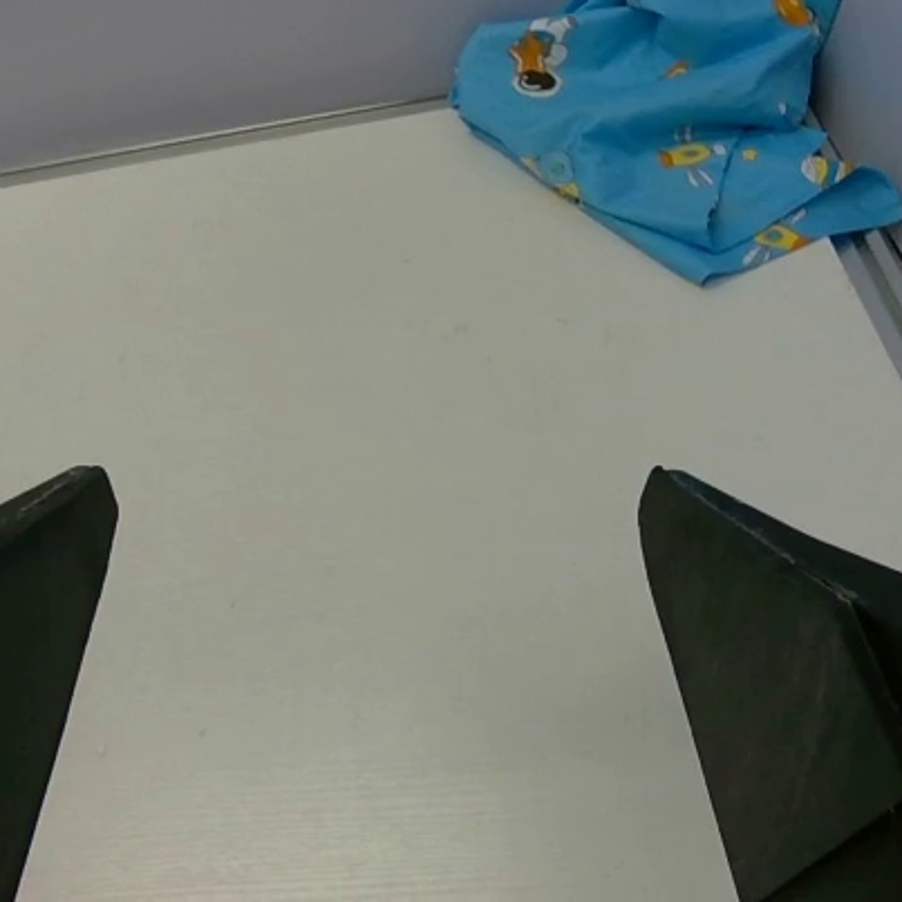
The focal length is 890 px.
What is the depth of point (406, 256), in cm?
61.7
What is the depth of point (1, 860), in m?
0.107
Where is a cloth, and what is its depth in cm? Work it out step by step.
Location: (650, 101)
Opposite edges: (489, 142), (823, 36)
Size in pixels = sqrt((823 - 489)**2 + (142 - 36)**2) = 350 px
Real size ~ 24.7 cm
Distance = focal length * real size / size in pixels = 890 * 24.7 / 350 = 62.8 cm
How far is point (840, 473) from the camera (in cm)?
46.0
